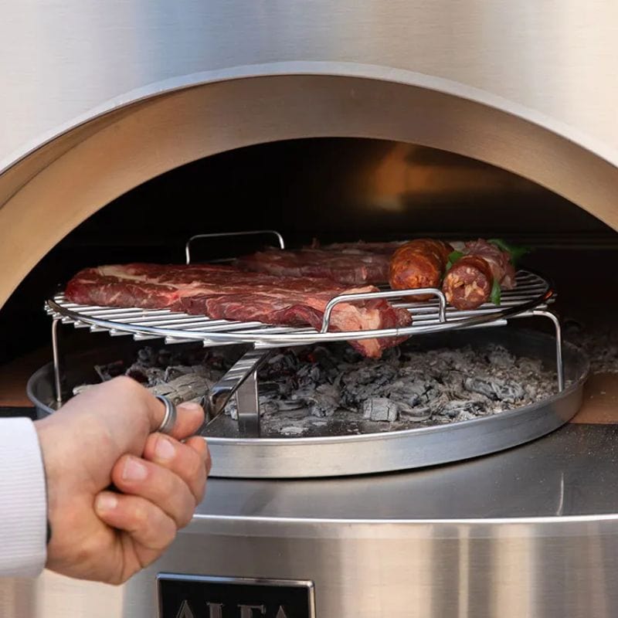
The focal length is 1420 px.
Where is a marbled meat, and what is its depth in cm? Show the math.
Location: (237, 298)
Opposite edges: (75, 277), (411, 319)
Apparent span = sqrt((411 - 75)^2 + (319 - 277)^2) = 339 px
True span: about 29.5 cm
Distance = focal length * true span / apparent span = 1420 * 29.5 / 339 = 123.6 cm
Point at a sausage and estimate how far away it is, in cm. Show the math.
Location: (419, 266)
Opposite edges: (392, 287), (447, 242)
Apparent span = sqrt((447 - 392)^2 + (287 - 242)^2) = 71 px
True span: about 6.4 cm
Distance = focal length * true span / apparent span = 1420 * 6.4 / 71 = 128.0 cm
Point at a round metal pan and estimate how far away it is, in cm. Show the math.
Location: (387, 443)
Opposite edges: (39, 412), (580, 404)
Apparent span = sqrt((580 - 39)^2 + (412 - 404)^2) = 541 px
True span: about 41.0 cm
Distance = focal length * true span / apparent span = 1420 * 41.0 / 541 = 107.6 cm
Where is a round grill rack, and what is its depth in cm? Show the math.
Location: (269, 334)
Opposite edges: (53, 346), (551, 315)
Apparent span = sqrt((551 - 53)^2 + (346 - 315)^2) = 499 px
True span: about 39.4 cm
Distance = focal length * true span / apparent span = 1420 * 39.4 / 499 = 112.1 cm
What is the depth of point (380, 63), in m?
1.05
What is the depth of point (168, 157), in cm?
116.3
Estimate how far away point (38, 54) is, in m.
1.09
